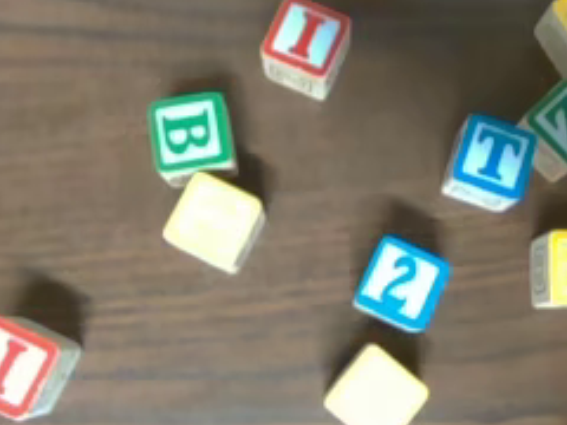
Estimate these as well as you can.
need width of the green-lettered cube seen at (190,119)
Report lengths in cm. Tell me briefly.
=> 3.2 centimeters wide.
